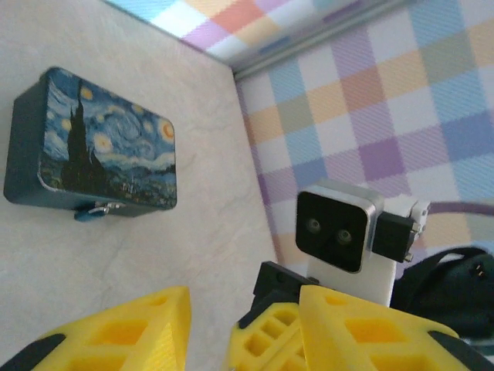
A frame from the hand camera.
Assuming grippers parked at each side edge of the image and the closer one picks things up, will the right gripper pick up the dark blue painted tin near 100,147?
=> No.
Splitting the photo into two halves along a vertical line through the gripper, is the tiny blue-bodied padlock near 86,213 missing from the right or left part?
=> Right.
